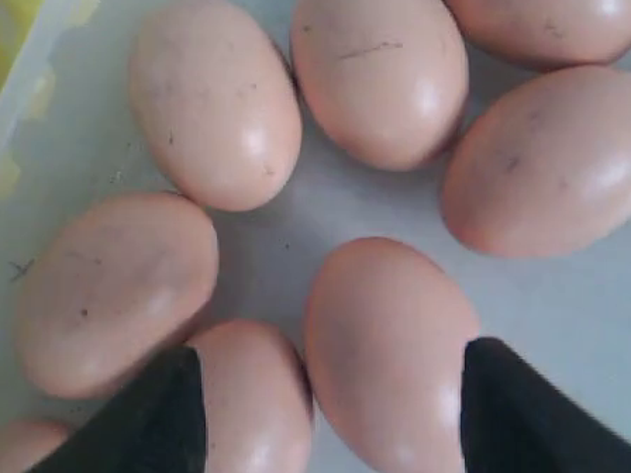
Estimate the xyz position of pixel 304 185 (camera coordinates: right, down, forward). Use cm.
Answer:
(-0.3, -1.5, 20.4)

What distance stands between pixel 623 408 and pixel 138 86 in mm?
153

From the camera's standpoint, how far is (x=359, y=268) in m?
0.163

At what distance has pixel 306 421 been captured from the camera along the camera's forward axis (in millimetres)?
169

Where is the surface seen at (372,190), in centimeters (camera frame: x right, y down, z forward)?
(1.7, -1.3, 20.2)

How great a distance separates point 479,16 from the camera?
169mm

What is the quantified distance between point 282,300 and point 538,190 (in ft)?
0.263

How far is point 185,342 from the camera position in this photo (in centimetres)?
17.1

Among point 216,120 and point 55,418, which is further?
point 55,418

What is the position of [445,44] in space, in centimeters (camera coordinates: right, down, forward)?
(3.2, -4.8, 17.0)

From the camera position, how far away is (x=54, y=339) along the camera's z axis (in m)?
0.163

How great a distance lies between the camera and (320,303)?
16.4 centimetres

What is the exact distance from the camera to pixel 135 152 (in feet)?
0.678

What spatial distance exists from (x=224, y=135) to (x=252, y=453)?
0.073 metres

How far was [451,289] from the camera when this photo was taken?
0.165 metres

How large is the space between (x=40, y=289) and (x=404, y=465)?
0.306 ft

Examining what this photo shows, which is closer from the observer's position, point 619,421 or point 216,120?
point 216,120

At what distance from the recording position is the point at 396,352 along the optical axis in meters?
0.154

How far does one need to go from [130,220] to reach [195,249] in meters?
0.017

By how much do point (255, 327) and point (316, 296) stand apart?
0.69 inches

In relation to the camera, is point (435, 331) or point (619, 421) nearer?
point (435, 331)
